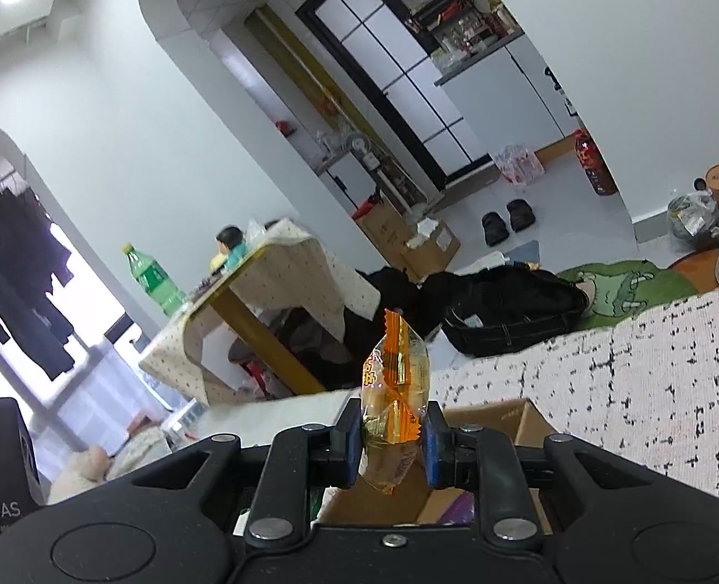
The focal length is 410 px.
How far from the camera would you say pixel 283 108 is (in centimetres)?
298.7

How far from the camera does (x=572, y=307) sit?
3.270 feet

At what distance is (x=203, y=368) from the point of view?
0.915 metres

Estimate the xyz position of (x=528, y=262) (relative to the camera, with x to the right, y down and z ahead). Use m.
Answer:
(0.644, -0.118, 1.505)

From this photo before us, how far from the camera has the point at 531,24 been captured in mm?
902

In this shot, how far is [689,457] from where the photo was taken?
0.198 metres

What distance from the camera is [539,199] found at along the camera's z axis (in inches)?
74.42

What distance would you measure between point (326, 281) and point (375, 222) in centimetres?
89.0

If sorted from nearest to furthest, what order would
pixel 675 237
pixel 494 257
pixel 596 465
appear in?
1. pixel 596 465
2. pixel 675 237
3. pixel 494 257

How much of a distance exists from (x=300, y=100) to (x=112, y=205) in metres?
1.978

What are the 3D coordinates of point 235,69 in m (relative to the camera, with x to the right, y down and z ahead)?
(-1.018, -1.768, 2.883)

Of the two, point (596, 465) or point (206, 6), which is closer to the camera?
point (596, 465)

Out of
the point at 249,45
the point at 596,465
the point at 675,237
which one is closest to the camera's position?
the point at 596,465

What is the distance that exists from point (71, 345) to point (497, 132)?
10.404ft

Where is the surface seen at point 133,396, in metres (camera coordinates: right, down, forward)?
(-1.662, 0.734, 2.654)

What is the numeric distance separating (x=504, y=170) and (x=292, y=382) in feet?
5.926

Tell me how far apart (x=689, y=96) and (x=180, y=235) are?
198.0 cm

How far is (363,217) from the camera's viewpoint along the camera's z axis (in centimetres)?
199.6

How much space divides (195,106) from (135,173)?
41.3 centimetres

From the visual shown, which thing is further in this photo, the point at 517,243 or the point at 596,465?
the point at 517,243

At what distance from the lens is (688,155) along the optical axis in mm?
880

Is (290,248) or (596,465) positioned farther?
(290,248)

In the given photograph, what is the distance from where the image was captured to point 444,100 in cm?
279.7
